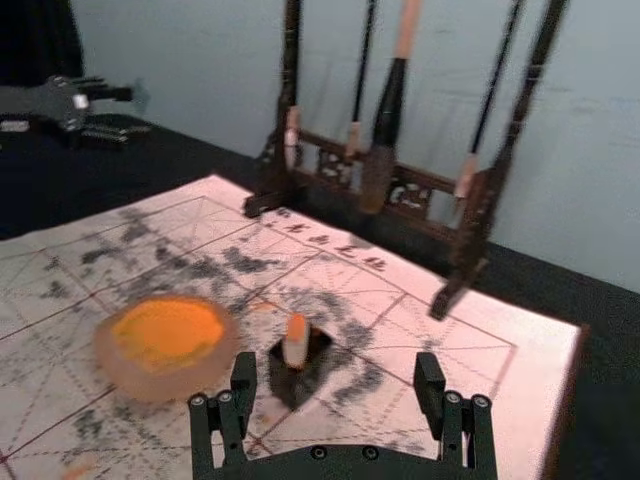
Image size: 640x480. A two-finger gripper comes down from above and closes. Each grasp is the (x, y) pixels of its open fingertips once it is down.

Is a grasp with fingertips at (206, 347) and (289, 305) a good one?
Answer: No

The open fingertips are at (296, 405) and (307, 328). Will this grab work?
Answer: Yes

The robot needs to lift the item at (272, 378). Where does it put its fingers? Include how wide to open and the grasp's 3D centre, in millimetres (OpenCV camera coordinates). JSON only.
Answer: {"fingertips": [[280, 334], [329, 381]], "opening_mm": 46, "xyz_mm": [-8, 70, 236]}

